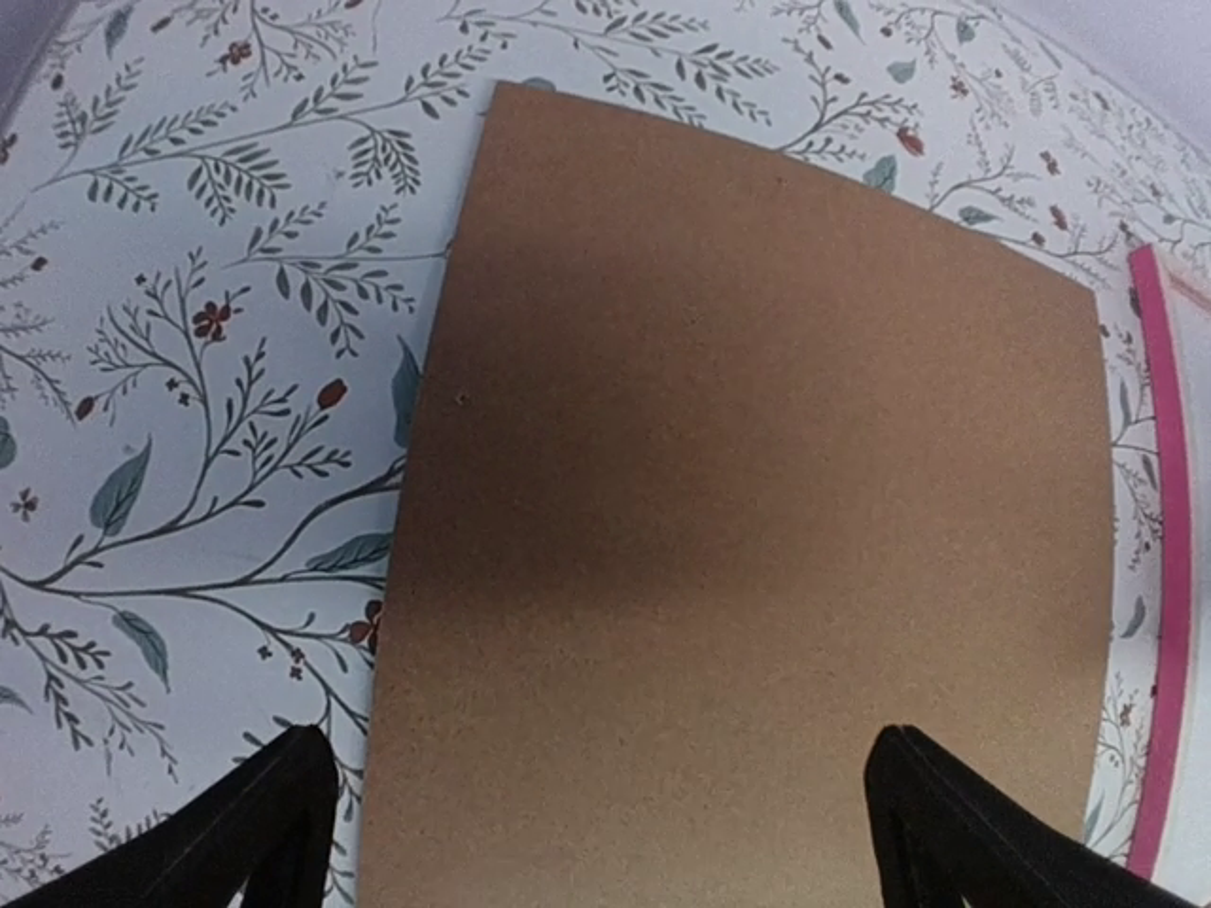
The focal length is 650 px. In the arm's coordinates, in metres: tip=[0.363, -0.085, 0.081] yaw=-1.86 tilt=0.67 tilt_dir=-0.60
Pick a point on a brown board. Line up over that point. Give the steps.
Brown board: pixel (759, 483)
Going straight down, the gripper lands at: (533, 681)
Gap right in the picture ≈ 0.071 m
Gap up in the picture ≈ 0.059 m
Picture right, in the arm's axes = (cos(yaw), sin(yaw)) = (cos(-1.86), sin(-1.86)) = (-0.285, -0.958)
Picture up, in the arm's axes = (-sin(yaw), cos(yaw)) = (0.958, -0.285)
Move = gap right · picture right + gap up · picture up = 0.071 · (-0.285, -0.958) + 0.059 · (0.958, -0.285) = (0.036, -0.085) m
Goal = tip + move = (0.363, -0.085) + (0.036, -0.085) = (0.399, -0.170) m
Length of the move = √(0.036² + (-0.085)²) = 0.092 m
Lined up before moving (within 0.02 m)? 0.092 ≥ 0.02, so no
